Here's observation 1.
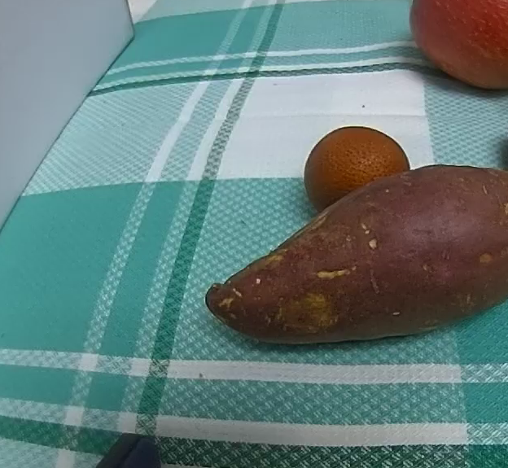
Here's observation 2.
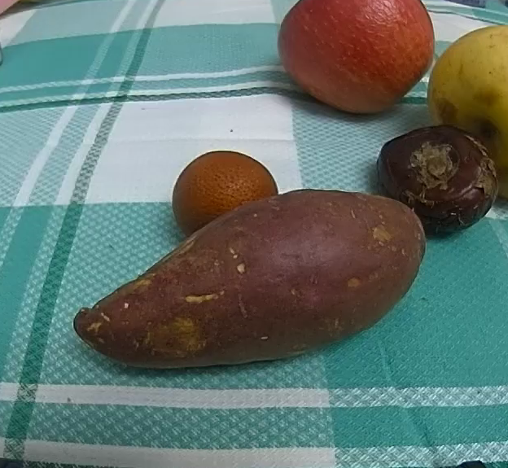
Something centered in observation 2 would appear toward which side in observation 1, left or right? right
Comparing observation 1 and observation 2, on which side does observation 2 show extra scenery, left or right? right
